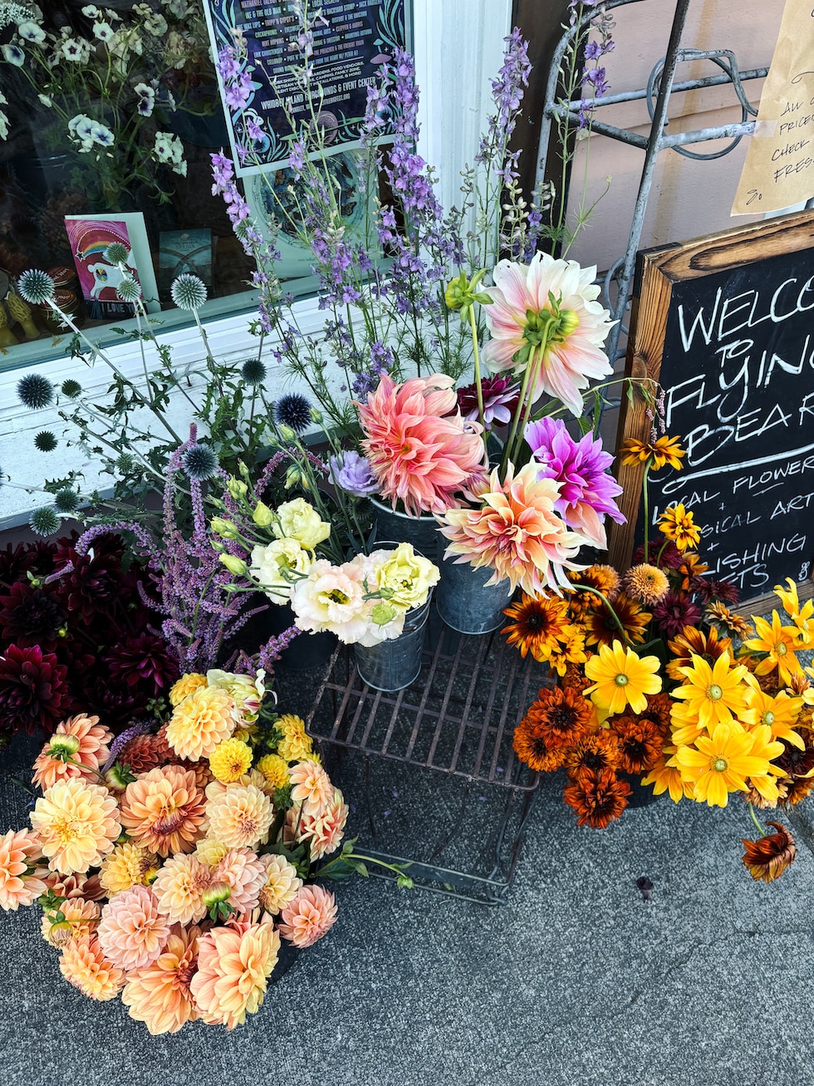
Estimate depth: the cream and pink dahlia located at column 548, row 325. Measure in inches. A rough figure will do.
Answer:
50 inches.
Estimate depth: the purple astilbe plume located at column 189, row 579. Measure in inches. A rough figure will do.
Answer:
61 inches.
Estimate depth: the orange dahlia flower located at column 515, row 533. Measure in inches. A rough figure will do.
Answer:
48 inches.
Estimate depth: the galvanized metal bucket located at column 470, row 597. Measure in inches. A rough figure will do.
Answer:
62 inches.
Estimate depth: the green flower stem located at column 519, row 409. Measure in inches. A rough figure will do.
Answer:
53 inches.
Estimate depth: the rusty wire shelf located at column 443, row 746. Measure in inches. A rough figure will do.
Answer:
77 inches.
